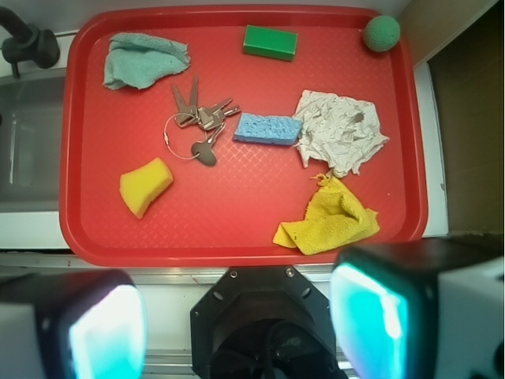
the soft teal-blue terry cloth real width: 5.8 centimeters
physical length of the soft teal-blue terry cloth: 9.5 centimeters
